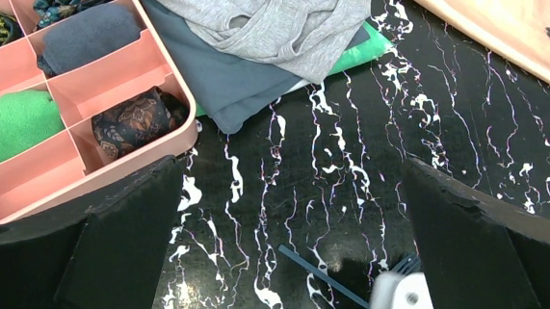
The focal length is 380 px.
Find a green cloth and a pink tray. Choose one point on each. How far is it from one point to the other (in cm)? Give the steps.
Green cloth: at (24, 118), depth ≈ 34.4 cm
Pink tray: at (67, 167), depth ≈ 40.5 cm
Offset across the image ≈ 5.3 cm
Depth offset = 40.5 − 34.4 = 6.1 cm
Straight-line distance = √(offset across the image² + depth offset²) = √(5.3² + 6.1²) = 8.1 cm
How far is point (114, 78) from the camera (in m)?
0.423
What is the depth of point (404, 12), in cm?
52.6
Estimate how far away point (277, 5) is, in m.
0.441
